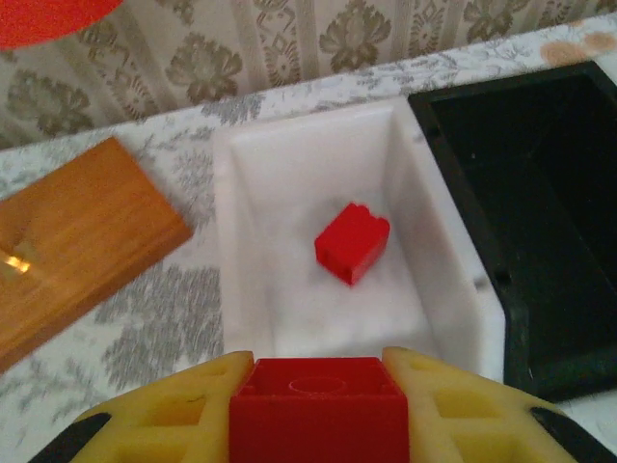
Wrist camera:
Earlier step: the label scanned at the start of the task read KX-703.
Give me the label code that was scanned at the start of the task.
The scanned label code was KX-703.

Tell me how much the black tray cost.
I can't tell what the black tray cost from a photo.

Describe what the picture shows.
A yellow gripper holds a red brick in front of a white tray with another red brick inside, with a black tray to the right and a wooden board to the left on a white and grey patterned surface.

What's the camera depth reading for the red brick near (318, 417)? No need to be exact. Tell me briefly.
Depth: 0.06 m.

